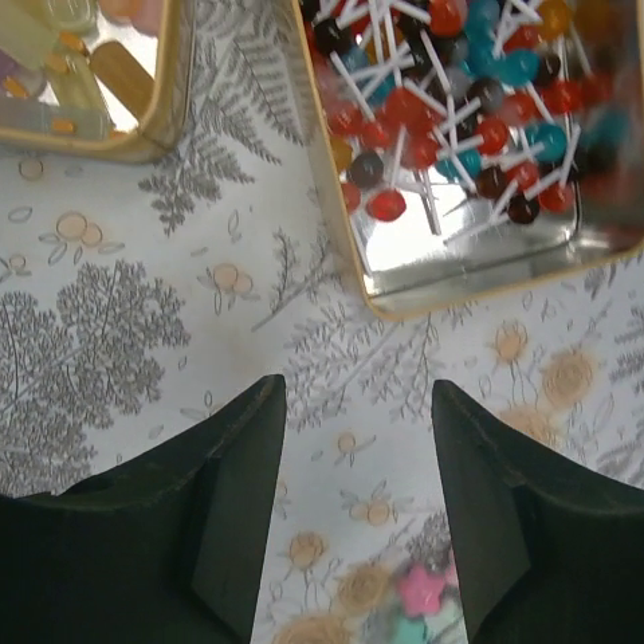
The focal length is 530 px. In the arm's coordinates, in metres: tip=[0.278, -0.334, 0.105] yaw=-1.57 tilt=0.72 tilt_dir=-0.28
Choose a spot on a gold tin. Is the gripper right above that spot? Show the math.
Gold tin: pixel (156, 133)
Going straight down, the gripper lands at: (314, 333)
Gap right in the image: about -0.055 m
Gap up in the image: about 0.074 m
Image right, in the arm's axes = (cos(yaw), sin(yaw)) = (cos(-1.57), sin(-1.57)) = (0.001, -1.000)
Image up, in the arm's axes = (-sin(yaw), cos(yaw)) = (1.000, 0.001)
Move = gap right * image right + gap up * image up = -0.055 * (0.001, -1.000) + 0.074 * (1.000, 0.001) = (0.074, 0.055) m
New position = tip + move = (0.278, -0.334) + (0.074, 0.055) = (0.352, -0.279) m
Distance to move = sqrt(0.074^2 + 0.055^2) = 0.092 m
Lined up (within 0.02 m)? 0.092 >= 0.02, so no
